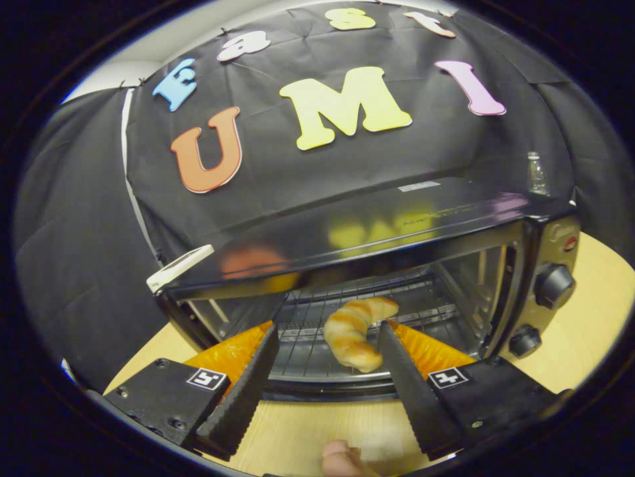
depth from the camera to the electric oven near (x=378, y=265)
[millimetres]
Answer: 98 millimetres.
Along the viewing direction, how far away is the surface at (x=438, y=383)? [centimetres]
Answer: 5.4 centimetres.
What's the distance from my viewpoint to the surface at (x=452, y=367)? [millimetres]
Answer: 68 millimetres.
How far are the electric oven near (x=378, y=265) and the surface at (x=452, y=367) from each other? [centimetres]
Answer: 7.2 centimetres.
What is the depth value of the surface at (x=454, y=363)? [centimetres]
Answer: 7.0 centimetres.
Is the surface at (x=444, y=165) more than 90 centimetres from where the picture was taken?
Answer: Nope.
